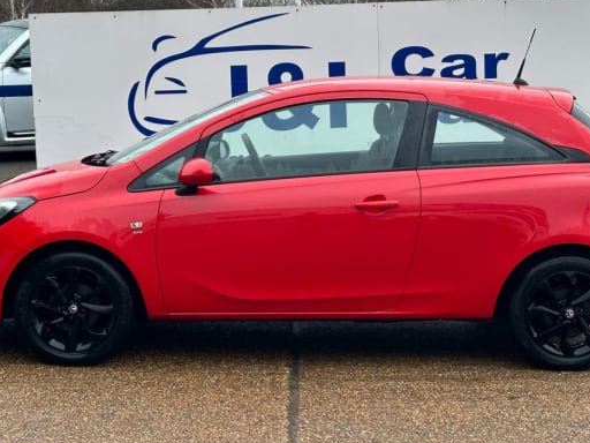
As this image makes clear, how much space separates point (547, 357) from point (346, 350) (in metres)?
1.19

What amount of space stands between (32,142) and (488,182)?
799 centimetres

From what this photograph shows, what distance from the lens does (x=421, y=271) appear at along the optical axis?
194 inches

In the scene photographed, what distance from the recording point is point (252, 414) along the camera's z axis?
4.46 m

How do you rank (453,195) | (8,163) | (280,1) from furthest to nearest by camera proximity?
(280,1)
(8,163)
(453,195)

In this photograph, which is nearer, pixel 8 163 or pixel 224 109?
pixel 224 109

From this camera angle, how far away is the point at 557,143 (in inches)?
197

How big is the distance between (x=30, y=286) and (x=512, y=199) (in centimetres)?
265

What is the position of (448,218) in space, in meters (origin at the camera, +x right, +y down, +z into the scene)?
(0.82, -0.02, 4.86)

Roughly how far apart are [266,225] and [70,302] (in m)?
1.16

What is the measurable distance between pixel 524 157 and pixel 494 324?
4.77ft

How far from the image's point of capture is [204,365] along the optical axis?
5.20 m

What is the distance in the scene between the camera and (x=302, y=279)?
16.2ft

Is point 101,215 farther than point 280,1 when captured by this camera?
No

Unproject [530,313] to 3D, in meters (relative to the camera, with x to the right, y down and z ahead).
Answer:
(1.28, 0.50, 4.97)

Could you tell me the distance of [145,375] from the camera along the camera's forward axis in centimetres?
501

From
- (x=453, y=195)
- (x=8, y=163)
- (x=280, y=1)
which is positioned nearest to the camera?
(x=453, y=195)

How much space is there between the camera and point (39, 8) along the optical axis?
4117 centimetres

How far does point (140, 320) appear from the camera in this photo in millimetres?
5322

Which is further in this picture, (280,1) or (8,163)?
(280,1)

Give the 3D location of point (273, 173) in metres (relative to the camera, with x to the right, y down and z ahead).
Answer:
(-0.12, -0.26, 5.02)

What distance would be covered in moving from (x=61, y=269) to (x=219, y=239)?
0.88 meters

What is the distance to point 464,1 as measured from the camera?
8006 mm
